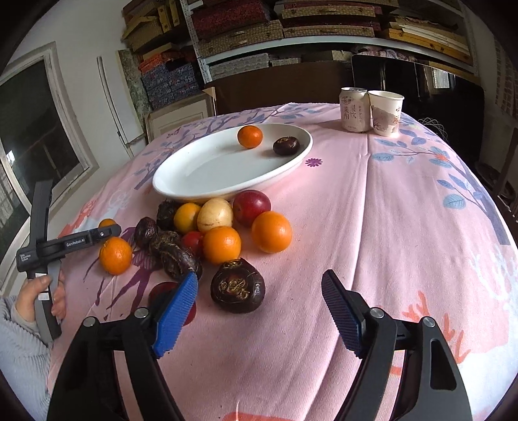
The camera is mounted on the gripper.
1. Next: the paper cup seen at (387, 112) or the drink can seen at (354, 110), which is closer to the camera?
The paper cup, it seems.
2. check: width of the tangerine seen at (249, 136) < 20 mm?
Nope
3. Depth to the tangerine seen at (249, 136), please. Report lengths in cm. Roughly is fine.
33 cm or so.
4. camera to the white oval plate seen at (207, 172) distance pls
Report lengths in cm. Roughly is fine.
Looks like 32 cm.
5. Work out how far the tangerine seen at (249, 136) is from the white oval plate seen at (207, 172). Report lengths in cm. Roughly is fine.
Around 10 cm.
